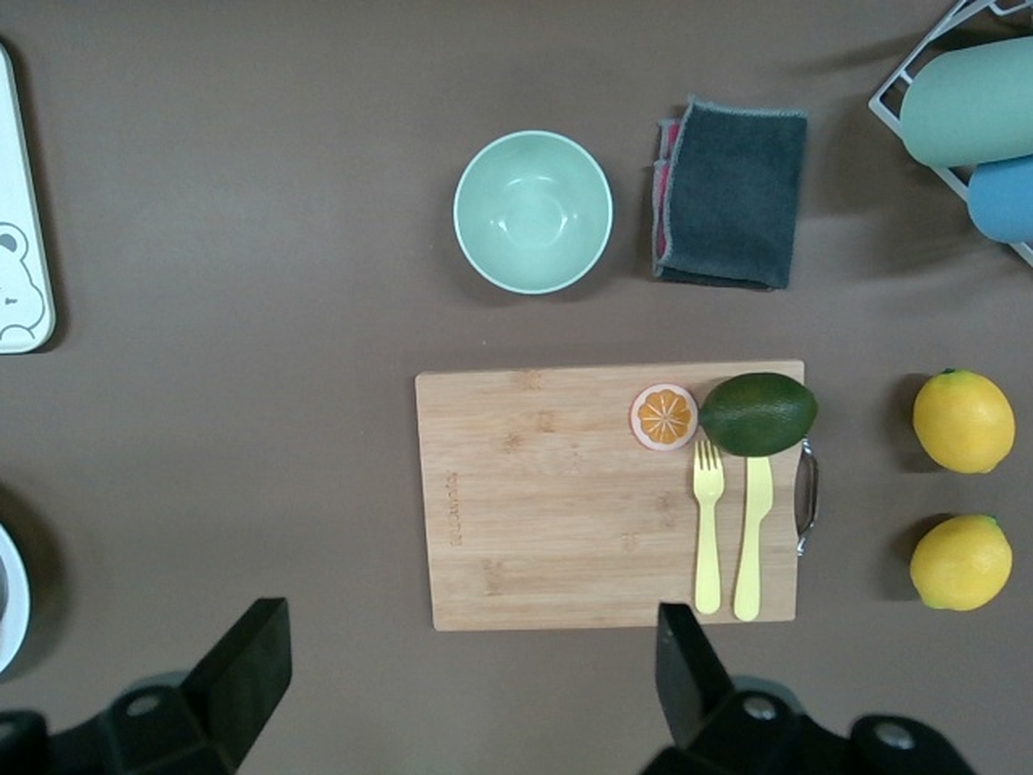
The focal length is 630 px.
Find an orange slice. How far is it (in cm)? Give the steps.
Location: (665, 415)
Endpoints: (663, 385), (663, 449)
Size in the image = 449 − 385 = 64 px
Actual size ≈ 5.5 cm
Distance = focal length × actual size ÷ size in the image = 630 × 5.5 ÷ 64 = 54.1 cm
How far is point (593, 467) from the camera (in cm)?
54.0
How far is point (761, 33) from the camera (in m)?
0.493
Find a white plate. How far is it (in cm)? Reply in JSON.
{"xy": [12, 569], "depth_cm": 55.7}
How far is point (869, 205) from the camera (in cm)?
51.1
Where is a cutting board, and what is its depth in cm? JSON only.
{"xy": [560, 523], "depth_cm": 55.0}
